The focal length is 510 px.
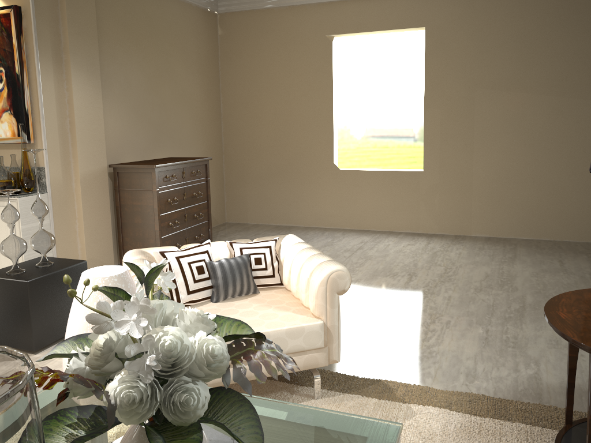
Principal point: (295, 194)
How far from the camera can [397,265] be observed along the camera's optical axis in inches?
153

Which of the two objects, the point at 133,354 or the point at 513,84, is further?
the point at 513,84

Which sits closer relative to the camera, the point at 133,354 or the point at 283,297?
the point at 133,354

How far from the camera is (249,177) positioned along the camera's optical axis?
558cm

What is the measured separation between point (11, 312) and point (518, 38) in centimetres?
433

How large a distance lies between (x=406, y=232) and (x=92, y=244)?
2876mm

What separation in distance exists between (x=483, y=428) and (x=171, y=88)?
3.86 metres

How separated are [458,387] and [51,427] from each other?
5.36 feet

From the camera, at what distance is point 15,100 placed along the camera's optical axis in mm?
3362

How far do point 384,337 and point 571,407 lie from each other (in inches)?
39.2

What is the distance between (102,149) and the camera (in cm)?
381

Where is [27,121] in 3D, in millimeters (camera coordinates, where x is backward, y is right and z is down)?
(-3351, -1754, -477)

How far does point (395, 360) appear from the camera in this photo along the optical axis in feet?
7.73

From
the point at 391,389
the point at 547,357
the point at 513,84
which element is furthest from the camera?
the point at 513,84

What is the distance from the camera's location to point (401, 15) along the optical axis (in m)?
4.78

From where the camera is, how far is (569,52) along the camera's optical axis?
4.33 metres

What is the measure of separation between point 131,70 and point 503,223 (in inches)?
139

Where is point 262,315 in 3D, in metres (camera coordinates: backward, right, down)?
(-2.00, -0.13, 0.47)

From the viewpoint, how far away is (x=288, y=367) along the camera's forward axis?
1.13m

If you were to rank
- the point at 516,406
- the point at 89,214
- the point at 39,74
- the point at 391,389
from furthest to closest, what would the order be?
the point at 89,214, the point at 39,74, the point at 391,389, the point at 516,406

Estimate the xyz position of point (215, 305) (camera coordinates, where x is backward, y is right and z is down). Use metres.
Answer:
(-2.11, -0.33, 0.46)

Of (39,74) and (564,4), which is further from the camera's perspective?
(564,4)

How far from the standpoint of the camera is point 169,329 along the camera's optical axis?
3.30 feet
